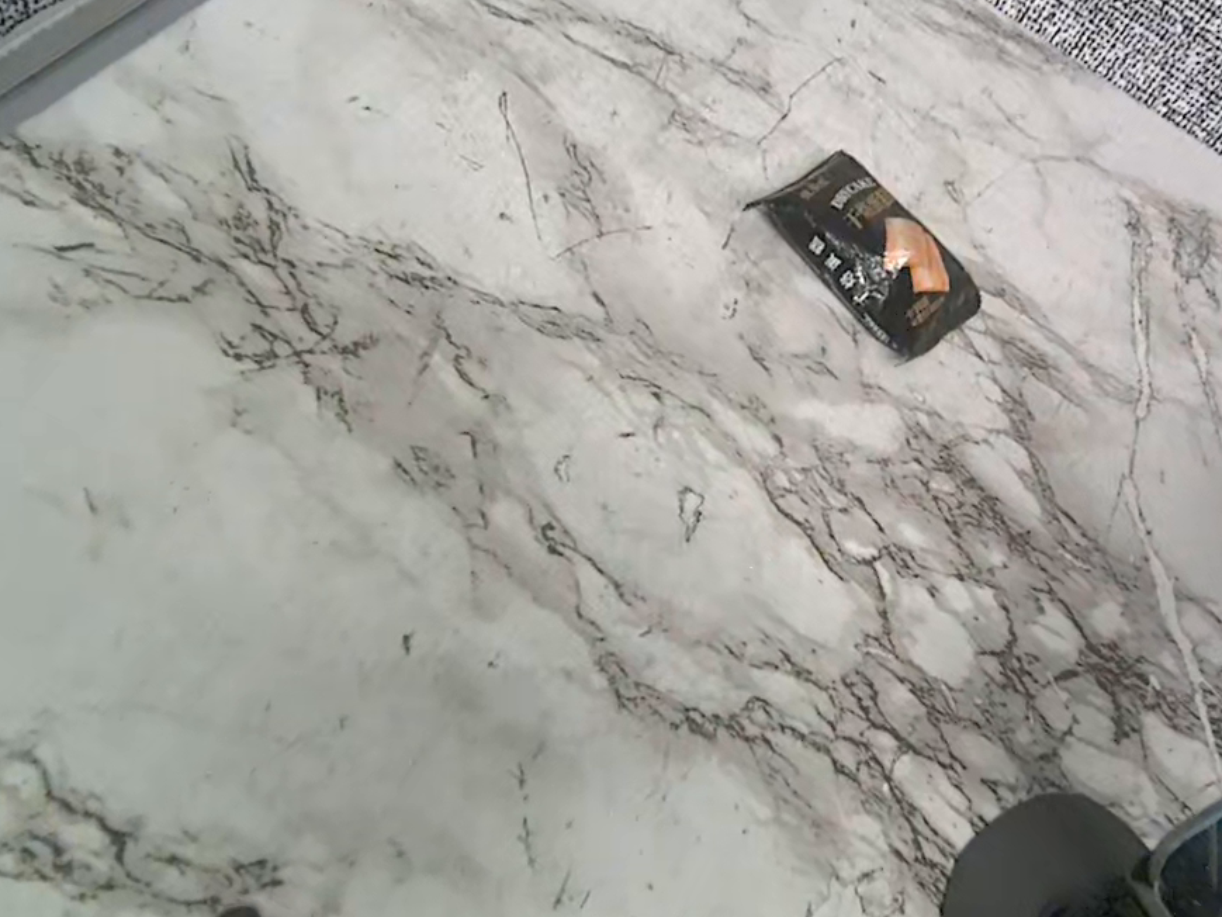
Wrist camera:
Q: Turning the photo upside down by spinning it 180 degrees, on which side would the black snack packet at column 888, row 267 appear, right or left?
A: left
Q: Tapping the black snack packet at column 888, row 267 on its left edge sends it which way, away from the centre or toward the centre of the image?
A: away from the centre
